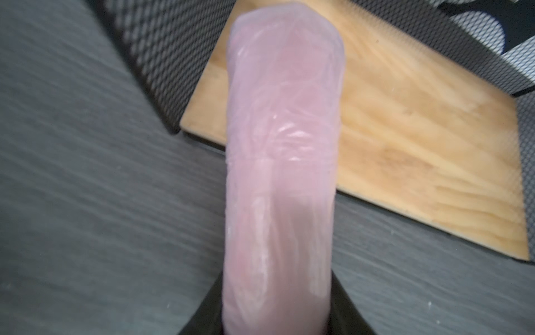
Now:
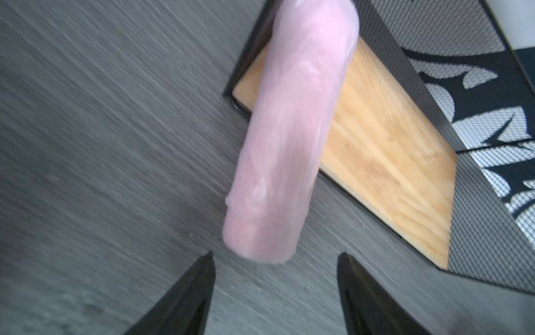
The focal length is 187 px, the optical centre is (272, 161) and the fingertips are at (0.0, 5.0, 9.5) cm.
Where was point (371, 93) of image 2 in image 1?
[367, 62]
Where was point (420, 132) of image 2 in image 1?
[450, 86]
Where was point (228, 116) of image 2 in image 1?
[188, 155]
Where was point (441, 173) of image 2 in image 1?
[492, 130]
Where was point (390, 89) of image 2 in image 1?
[395, 47]
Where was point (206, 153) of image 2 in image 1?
[168, 207]
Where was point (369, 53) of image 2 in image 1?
[356, 10]
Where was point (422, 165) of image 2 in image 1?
[461, 130]
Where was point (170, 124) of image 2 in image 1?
[121, 187]
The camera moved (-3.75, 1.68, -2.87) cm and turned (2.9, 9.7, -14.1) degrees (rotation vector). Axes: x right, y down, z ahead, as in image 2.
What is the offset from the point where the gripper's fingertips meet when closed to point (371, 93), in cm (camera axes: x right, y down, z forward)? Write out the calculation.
In image 1: (367, 62)
Lens distortion: small
Corrected for the turn = (367, 62) rotated by (-2.9, -9.7, 14.1) degrees = (346, 100)
Disparity in x = 346 - 371 = -25 px
Pixels from centre = 346 - 272 = 74 px
Depth = (focal length * move right - pixels from centre * move ahead) / disparity = (187 * (-3.75) - 74 * (-2.87)) / (-25) = (-701.25 - (-212.38)) / (-25) = -488.87 / (-25) = 19.6 cm
Right of the camera: about 10.3 cm
Down from the camera: about -6.6 cm
Offset = (right, down, depth) - fingertips = (10.3, -6.6, 19.6) - (0.0, 5.0, 9.5) = (10.3, -11.6, 10.1) cm
Would closing now pinch that exact spot? no
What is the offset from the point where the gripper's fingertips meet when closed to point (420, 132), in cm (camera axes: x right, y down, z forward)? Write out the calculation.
In image 1: (450, 86)
Lens distortion: small
Corrected for the turn = (450, 86) rotated by (-2.9, -9.7, 14.1) degrees = (406, 141)
Disparity in x = 406 - 420 = -14 px
Pixels from centre = 406 - 272 = 134 px
Depth = (focal length * move right - pixels from centre * move ahead) / disparity = (187 * (-3.75) - 134 * (-2.87)) / (-14) = (-701.25 - (-384.58)) / (-14) = -316.67 / (-14) = 22.6 cm
Right of the camera: about 17.9 cm
Down from the camera: about -3.3 cm
Offset = (right, down, depth) - fingertips = (17.9, -3.3, 22.6) - (0.0, 5.0, 9.5) = (17.9, -8.3, 13.1) cm
Would closing now pinch that exact spot? no
